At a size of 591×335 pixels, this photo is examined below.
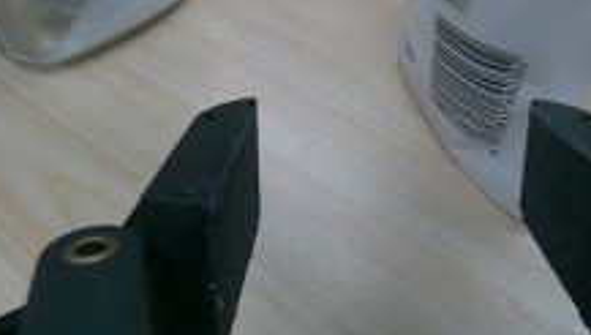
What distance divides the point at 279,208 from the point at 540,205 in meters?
0.08

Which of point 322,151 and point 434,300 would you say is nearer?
point 434,300

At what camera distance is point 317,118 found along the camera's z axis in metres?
0.18

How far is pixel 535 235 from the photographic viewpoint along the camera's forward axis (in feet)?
0.33

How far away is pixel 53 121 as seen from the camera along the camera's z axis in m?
0.18

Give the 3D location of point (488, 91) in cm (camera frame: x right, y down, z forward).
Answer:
(4.7, -1.9, 14.0)

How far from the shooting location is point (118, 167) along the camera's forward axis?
172 mm

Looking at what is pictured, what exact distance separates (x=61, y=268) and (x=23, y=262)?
0.331 feet

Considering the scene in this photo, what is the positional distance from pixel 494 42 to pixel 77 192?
11.6 centimetres

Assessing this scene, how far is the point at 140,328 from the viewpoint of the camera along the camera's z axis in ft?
0.19

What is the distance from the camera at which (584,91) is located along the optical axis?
5.11 inches

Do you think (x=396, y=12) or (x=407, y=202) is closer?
(x=407, y=202)

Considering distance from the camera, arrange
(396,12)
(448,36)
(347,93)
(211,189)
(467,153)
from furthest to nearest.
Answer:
1. (396,12)
2. (347,93)
3. (467,153)
4. (448,36)
5. (211,189)

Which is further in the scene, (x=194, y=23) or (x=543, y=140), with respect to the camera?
(x=194, y=23)

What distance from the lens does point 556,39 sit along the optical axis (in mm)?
121

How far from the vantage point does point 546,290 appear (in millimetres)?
145

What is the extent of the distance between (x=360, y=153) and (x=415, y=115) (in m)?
0.02

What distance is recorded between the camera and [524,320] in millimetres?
141

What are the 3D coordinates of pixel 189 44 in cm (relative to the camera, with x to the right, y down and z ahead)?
(-3.6, -4.2, 20.2)

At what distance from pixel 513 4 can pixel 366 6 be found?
3.77 inches

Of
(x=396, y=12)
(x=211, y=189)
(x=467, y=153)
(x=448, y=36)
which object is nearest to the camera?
(x=211, y=189)

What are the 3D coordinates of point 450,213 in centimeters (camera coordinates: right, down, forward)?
(4.2, 1.2, 15.9)

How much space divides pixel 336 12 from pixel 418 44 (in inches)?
2.26
